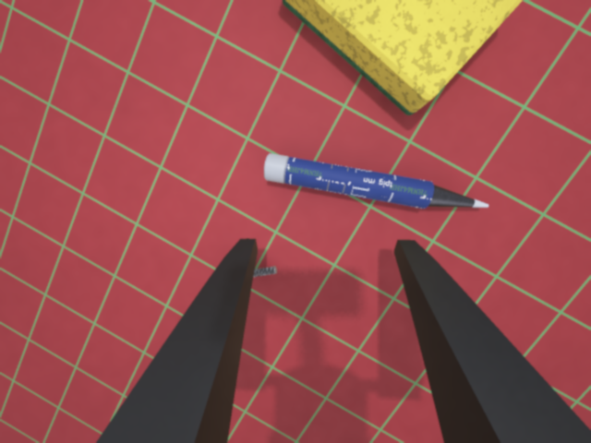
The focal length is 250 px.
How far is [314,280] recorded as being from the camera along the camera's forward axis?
0.615ft

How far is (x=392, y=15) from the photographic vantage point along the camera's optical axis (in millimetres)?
128

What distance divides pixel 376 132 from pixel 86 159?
219mm

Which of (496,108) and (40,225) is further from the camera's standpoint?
(40,225)

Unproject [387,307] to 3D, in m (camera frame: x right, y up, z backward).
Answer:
(0.068, -0.064, -0.184)

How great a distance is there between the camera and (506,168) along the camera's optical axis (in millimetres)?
162

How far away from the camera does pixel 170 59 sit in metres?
0.18

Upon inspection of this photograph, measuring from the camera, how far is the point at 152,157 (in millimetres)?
187

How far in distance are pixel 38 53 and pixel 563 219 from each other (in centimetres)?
38.9

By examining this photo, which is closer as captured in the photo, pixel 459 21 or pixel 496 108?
pixel 459 21

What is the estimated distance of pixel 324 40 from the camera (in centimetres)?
16.1

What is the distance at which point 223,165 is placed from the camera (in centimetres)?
18.2

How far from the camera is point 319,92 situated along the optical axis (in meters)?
0.17

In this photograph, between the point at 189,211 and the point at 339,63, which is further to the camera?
the point at 189,211

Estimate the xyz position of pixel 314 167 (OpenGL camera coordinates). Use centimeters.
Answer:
(1.2, 3.5, -15.9)

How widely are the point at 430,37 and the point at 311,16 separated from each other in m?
0.07

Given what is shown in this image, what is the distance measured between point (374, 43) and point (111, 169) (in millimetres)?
201
